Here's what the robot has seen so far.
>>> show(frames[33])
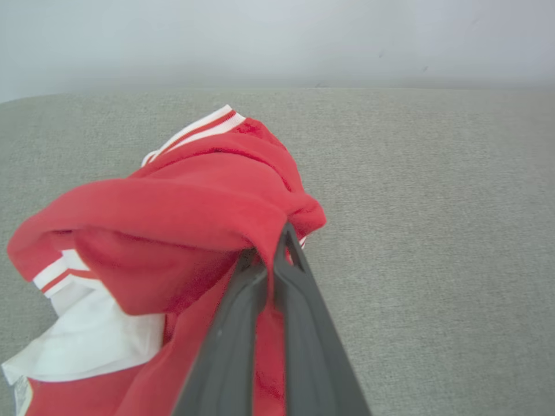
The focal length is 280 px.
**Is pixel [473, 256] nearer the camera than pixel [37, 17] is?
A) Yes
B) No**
A)

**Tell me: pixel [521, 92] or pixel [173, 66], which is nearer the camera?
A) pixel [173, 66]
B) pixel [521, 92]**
B)

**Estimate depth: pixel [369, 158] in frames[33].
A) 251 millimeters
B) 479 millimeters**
A)

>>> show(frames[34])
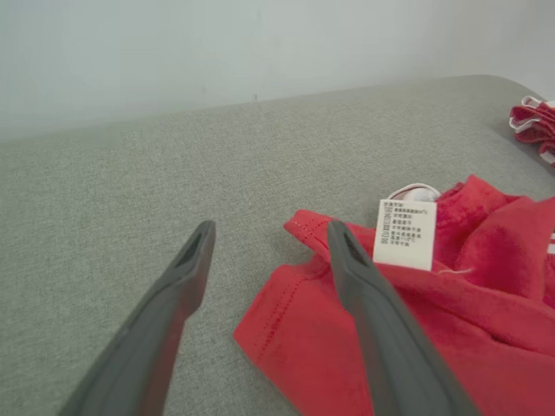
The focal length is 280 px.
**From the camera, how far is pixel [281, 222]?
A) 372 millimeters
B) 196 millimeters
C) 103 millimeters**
B)

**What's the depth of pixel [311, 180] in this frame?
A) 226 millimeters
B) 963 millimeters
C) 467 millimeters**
A)

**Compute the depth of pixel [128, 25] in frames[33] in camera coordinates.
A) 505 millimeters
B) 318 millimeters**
B)

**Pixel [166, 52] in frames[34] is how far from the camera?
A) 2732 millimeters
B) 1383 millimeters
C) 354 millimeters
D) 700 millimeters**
C)

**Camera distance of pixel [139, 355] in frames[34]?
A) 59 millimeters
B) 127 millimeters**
A)

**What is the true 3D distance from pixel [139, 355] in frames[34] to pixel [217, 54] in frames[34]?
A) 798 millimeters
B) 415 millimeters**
B)

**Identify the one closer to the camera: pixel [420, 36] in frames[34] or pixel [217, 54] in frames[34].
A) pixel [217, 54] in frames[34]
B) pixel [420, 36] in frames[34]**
A)

